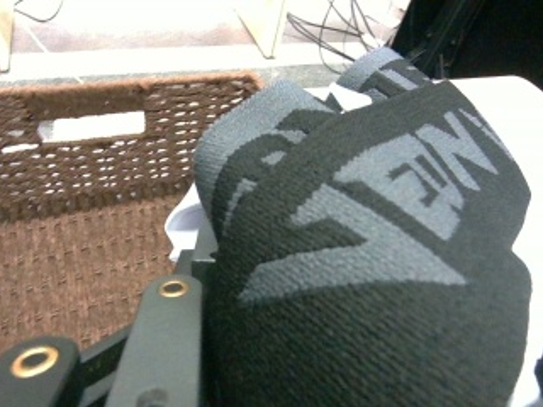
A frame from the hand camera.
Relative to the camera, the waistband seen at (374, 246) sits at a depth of 6.3 centimetres.
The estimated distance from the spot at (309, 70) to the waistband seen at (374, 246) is 194.8 centimetres.
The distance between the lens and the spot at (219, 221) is 8.3 centimetres.
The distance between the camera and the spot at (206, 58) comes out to 180.4 centimetres.
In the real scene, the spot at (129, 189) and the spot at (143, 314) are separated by 29.7 centimetres, point to point.
